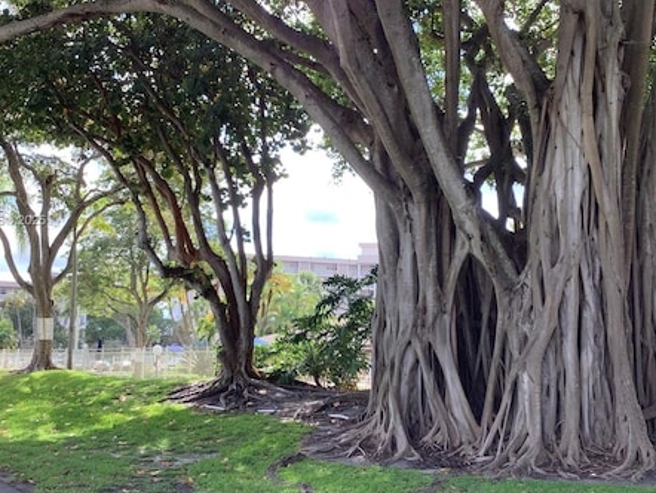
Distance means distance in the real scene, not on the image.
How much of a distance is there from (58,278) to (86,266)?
422 inches

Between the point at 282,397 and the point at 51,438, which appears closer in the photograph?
the point at 51,438

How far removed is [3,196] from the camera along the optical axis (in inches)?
1002

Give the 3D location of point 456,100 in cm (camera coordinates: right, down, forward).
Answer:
(143, -163, 928)

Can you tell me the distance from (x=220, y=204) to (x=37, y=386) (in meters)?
6.82

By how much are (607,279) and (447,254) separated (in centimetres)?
194

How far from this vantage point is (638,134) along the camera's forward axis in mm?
8723

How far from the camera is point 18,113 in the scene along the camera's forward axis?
47.5 feet

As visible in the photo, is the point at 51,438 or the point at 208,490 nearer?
the point at 208,490

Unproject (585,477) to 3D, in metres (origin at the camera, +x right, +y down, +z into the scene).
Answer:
(2.28, 2.04, 7.46)

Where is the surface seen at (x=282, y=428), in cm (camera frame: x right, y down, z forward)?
(-60, 242, 1124)

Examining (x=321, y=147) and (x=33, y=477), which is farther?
(x=321, y=147)

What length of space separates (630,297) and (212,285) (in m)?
8.93

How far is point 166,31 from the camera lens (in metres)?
13.8

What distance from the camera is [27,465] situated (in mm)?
9205

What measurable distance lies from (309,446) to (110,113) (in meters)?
7.93

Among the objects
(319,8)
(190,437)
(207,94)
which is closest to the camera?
(319,8)

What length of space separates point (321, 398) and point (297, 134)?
459 centimetres

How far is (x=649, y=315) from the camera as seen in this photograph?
889 cm

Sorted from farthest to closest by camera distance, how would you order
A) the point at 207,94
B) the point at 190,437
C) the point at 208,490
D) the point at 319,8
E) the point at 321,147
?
the point at 321,147 → the point at 207,94 → the point at 190,437 → the point at 319,8 → the point at 208,490

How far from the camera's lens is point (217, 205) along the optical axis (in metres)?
15.2

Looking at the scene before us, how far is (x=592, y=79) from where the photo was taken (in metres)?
8.23

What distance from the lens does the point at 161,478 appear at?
843 cm
